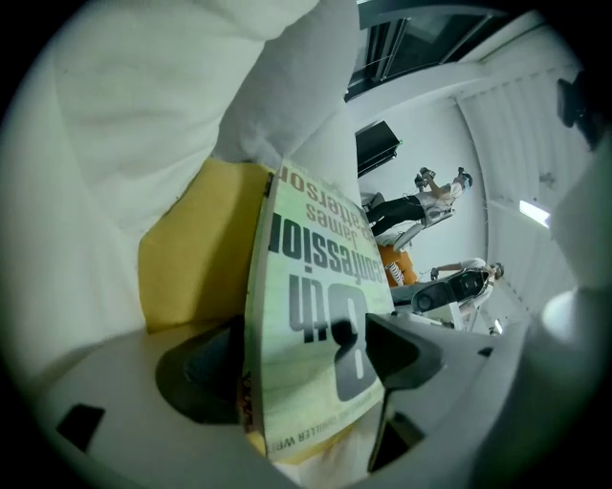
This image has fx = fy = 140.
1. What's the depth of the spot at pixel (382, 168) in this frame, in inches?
Along the camera's viewing axis, the spot at pixel (382, 168) is 73.6 in out.
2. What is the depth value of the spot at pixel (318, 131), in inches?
The distance between the lens and the spot at pixel (318, 131) is 8.7 in.
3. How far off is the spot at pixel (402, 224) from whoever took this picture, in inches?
The depth of the spot at pixel (402, 224) is 84.6 in.
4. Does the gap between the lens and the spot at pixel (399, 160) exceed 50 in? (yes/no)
yes
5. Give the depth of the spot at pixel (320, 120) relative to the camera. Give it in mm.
In camera coordinates, the spot at pixel (320, 120) has a depth of 201 mm.
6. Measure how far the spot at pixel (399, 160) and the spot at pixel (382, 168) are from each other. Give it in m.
A straight line from the spot at pixel (399, 160) to the spot at pixel (382, 168) would be 0.296 m long.
